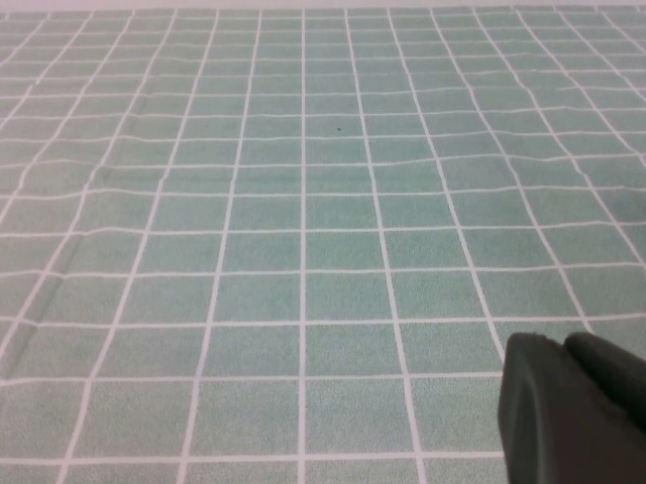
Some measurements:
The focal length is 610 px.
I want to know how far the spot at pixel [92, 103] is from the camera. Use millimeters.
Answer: Around 528 millimeters
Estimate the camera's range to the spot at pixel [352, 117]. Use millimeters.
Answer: Around 500 millimeters
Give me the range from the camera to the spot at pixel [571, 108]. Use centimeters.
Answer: Around 51.1 centimeters
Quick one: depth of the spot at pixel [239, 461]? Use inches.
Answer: Around 10.3 inches
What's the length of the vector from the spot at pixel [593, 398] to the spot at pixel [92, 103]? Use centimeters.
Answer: Around 52.2 centimeters
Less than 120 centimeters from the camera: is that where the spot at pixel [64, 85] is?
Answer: Yes
